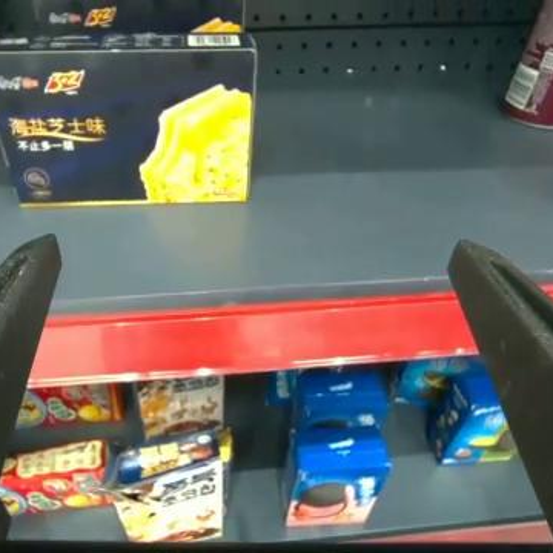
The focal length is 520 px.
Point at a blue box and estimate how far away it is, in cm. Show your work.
Position in the image: (132, 119)
Edges: (117, 36), (120, 203)
Span in the image = sqrt((120 - 117)**2 + (203 - 36)**2) = 167 px
Physical span ~ 10.2 cm
Distance from the camera = focal length * physical span / span in the image = 520 * 10.2 / 167 = 31.8 cm
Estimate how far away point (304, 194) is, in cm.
36.7
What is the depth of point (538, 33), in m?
0.415
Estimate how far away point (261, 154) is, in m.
0.405
